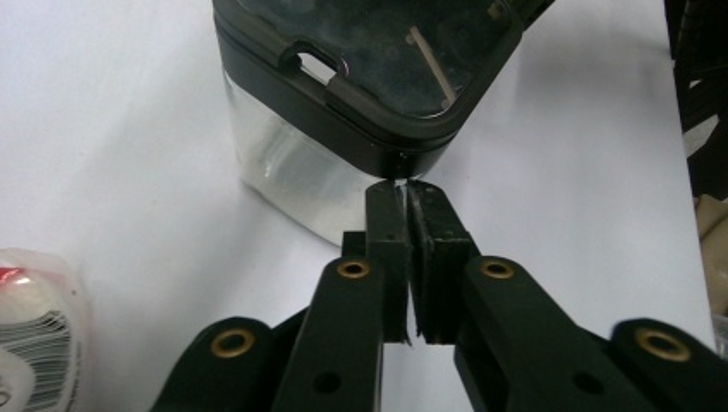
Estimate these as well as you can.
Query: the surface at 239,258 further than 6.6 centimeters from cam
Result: yes
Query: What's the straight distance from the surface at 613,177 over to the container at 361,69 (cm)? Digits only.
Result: 18.5
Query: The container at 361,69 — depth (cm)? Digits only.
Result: 9.5
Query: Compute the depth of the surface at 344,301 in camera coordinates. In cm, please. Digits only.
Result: 6.5
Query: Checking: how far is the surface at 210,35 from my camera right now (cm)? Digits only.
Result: 19.3
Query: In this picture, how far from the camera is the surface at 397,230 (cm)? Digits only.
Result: 8.2
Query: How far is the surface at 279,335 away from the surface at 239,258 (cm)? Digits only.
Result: 9.0
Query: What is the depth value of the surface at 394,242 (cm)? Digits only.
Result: 7.9
